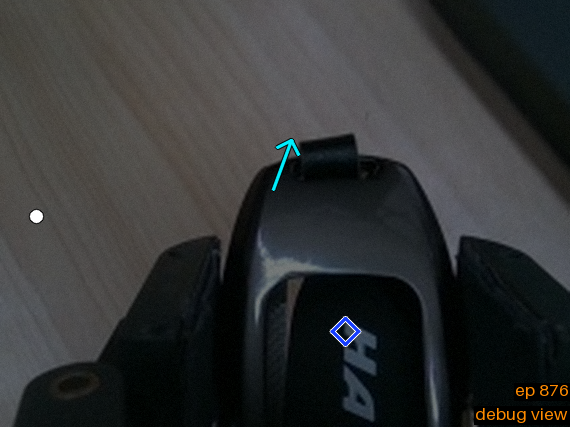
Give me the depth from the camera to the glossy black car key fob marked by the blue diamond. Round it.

8 centimetres

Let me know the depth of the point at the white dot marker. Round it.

22 centimetres

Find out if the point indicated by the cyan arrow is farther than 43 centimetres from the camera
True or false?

False

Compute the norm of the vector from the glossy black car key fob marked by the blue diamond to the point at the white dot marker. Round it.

17 centimetres

